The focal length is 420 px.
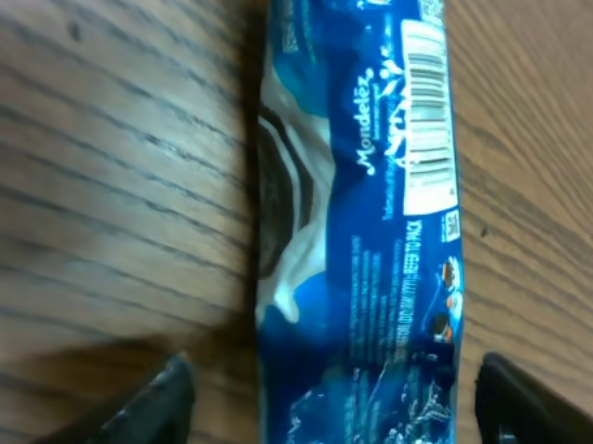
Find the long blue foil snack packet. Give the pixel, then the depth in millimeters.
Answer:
(356,249), 83 millimeters

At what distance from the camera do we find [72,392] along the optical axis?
9.7 cm

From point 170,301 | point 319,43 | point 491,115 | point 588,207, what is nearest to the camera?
point 319,43

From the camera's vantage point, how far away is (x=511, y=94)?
0.158 metres

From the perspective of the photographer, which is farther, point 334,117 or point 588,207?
point 588,207

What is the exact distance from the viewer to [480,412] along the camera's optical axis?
0.289 ft

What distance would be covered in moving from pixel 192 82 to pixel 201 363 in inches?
2.73

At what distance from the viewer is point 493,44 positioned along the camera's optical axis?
0.490 feet

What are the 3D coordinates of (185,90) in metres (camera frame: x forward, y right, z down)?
(0.100, -0.025, -0.030)

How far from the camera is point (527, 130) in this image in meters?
0.166

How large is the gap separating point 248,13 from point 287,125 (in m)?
0.037

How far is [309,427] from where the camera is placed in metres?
0.089

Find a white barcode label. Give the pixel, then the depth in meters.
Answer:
(428, 111), 0.085 meters

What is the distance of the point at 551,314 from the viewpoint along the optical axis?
0.193 m

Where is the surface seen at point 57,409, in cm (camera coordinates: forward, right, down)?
(9.6, -5.1, 4.1)

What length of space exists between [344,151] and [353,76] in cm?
1.5

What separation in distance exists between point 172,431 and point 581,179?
204mm

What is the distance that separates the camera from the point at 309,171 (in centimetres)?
8.6
